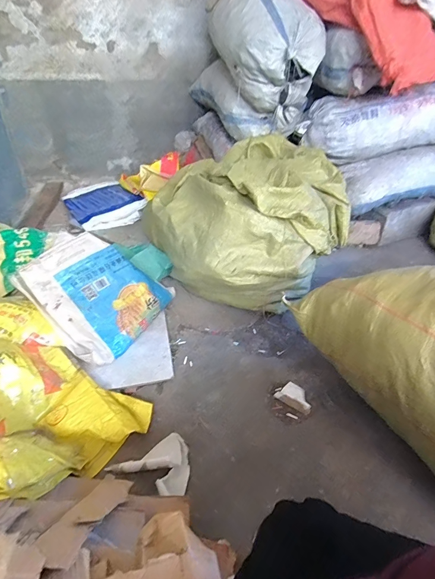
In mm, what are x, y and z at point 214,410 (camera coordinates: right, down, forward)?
(-8, 350, 954)

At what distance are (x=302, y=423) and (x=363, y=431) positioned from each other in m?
0.16

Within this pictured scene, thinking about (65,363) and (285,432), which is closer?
(285,432)

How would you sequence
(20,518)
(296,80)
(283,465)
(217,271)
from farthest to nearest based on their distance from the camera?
(296,80)
(217,271)
(283,465)
(20,518)

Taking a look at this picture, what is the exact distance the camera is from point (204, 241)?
3.884 feet

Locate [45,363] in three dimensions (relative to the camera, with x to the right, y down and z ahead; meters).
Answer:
(-0.508, 0.222, 0.999)

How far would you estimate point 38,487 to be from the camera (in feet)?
2.23

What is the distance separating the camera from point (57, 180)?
229.3cm

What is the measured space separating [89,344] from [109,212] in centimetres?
103.1

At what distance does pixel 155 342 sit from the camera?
3.906 feet

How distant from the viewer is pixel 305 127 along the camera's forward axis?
152.5 cm

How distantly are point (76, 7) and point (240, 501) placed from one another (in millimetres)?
2374

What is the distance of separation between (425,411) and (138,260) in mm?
1193

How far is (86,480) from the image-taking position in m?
0.75

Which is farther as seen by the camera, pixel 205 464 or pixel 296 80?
pixel 296 80

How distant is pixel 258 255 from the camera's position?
1160mm

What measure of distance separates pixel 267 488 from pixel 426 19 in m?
1.76

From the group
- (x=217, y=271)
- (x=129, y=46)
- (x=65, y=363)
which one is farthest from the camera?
(x=129, y=46)

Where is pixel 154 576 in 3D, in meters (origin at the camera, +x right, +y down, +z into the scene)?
(-0.081, 0.373, 0.424)

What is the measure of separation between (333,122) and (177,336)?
1.14 metres

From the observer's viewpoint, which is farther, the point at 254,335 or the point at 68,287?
the point at 254,335

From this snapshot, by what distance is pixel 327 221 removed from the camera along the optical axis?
1.21 metres

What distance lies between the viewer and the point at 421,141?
154.5 cm
